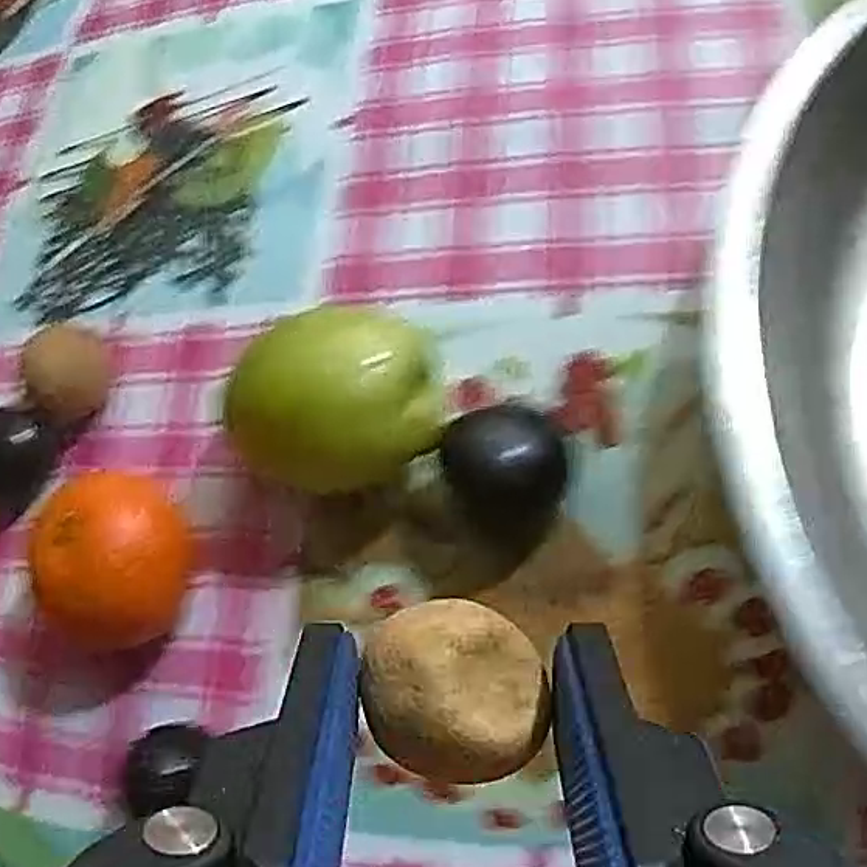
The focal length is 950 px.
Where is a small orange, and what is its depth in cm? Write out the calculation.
Position in the image: (107, 543)
Edges: (110, 470), (110, 649)
Span in pixels = 649 - 470 = 179 px
Actual span ≈ 3.7 cm
Depth = focal length · actual span / span in pixels = 950 · 3.7 / 179 = 19.6 cm
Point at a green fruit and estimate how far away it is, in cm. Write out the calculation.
Position in the image: (332, 396)
Edges: (226, 422), (435, 378)
Span in pixels = √((435 - 226)² + (422 - 378)²) = 214 px
Actual span ≈ 4.4 cm
Depth = focal length · actual span / span in pixels = 950 · 4.4 / 214 = 19.5 cm
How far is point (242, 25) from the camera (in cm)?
28.9
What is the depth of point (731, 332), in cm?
16.4
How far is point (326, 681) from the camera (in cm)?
10.3
